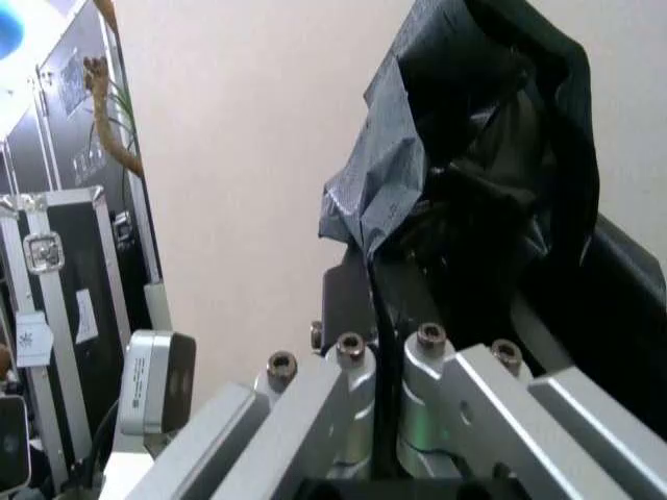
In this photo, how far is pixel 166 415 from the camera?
0.597 ft

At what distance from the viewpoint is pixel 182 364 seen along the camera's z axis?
7.76 inches

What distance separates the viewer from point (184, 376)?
200 mm

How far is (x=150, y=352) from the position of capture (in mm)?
184

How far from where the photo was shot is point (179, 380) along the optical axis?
19.4 cm

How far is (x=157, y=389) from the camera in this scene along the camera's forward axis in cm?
18.1
